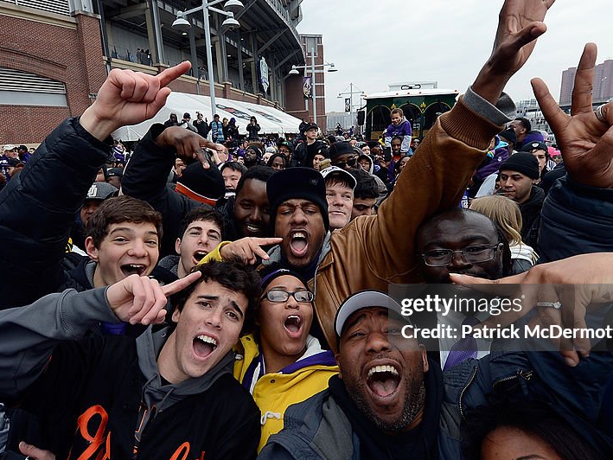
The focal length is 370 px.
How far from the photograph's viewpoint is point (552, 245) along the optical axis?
1602mm

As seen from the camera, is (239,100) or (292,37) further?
(292,37)

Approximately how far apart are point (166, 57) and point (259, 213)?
3124 centimetres

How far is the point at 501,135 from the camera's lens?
28.4ft

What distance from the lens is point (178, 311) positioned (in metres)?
2.09

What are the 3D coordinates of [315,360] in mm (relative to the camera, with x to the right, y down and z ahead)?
(45, 704, 2011)

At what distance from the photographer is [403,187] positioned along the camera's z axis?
1.69 meters

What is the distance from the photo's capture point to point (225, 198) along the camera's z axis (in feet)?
16.6

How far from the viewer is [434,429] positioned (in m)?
1.58

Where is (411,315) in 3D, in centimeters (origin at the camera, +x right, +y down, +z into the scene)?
(51, 41, 180)

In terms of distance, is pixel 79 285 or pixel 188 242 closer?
pixel 79 285

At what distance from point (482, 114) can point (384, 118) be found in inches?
626

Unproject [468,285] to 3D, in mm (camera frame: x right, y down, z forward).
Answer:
(484, 166, 1109)

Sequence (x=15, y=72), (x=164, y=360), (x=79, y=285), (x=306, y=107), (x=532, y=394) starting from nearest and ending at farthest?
1. (x=532, y=394)
2. (x=164, y=360)
3. (x=79, y=285)
4. (x=15, y=72)
5. (x=306, y=107)

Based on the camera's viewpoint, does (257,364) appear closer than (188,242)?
Yes

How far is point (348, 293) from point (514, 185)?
3.05 meters

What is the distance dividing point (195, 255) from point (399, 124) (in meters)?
7.68

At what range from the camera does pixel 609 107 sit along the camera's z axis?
4.89ft

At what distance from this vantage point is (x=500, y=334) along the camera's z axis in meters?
1.37

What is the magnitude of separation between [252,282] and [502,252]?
53.7 inches

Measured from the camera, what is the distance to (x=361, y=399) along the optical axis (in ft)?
5.32

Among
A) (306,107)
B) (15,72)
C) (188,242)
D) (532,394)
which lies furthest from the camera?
(306,107)

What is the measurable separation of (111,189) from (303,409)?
3.82m
